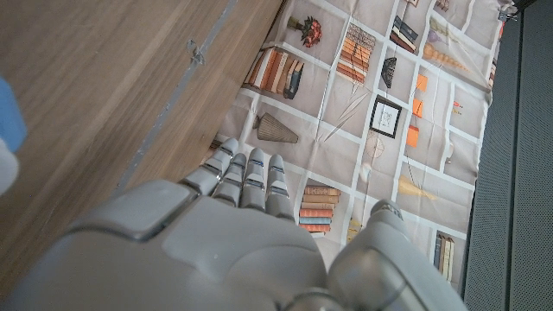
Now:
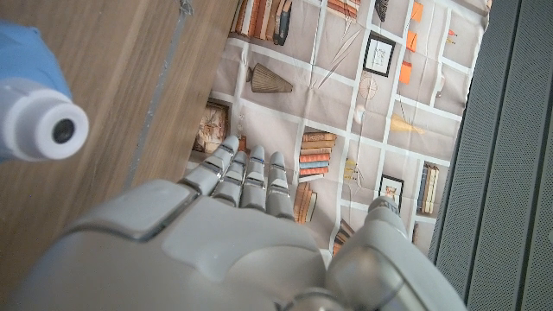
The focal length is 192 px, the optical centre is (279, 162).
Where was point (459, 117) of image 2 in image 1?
[471, 186]
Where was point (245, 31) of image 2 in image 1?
[258, 84]
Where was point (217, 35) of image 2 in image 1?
[230, 85]
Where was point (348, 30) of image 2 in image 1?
[356, 92]
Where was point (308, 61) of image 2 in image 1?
[315, 116]
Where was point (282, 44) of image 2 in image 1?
[291, 98]
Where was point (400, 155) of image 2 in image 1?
[410, 220]
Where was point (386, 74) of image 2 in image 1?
[393, 136]
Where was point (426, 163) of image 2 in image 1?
[439, 233]
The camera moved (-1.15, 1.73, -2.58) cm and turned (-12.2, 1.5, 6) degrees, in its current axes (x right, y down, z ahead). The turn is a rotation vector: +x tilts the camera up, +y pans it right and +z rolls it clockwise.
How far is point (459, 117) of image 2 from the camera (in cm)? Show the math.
Same point in image 1: (471, 186)
Lens distortion: small
Corrected for the turn = (471, 186) rotated by (12.2, -1.5, -6) degrees = (462, 125)
Shift in y = 125 - 117 = 8 px, too small to triangulate
Depth by eye ~ 68.9 cm
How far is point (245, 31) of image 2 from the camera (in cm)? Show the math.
Same point in image 1: (258, 84)
Lens distortion: small, but non-square pixels can throw off triangulation
Depth by eye ~ 52.7 cm
